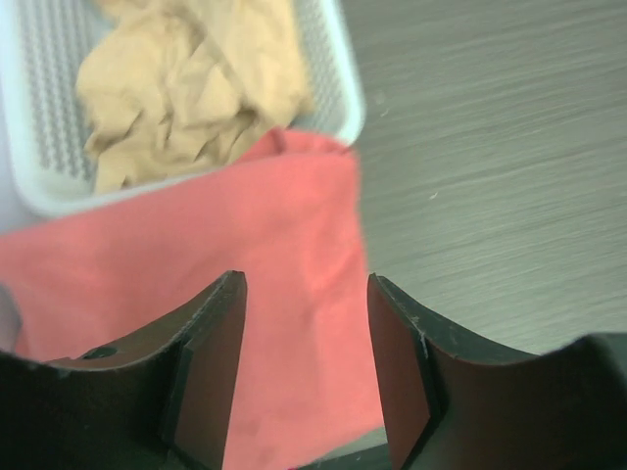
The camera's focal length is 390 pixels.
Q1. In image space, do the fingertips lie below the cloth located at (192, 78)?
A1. Yes.

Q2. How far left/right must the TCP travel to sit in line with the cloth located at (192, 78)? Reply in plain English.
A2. The lateral shift required before the jaws line up with the cloth located at (192, 78) is 4.1 inches to the left.

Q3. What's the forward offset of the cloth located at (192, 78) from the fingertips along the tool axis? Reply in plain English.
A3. Only counting the approach direction, the cloth located at (192, 78) is forward of the fingertip plane by 9.7 inches.

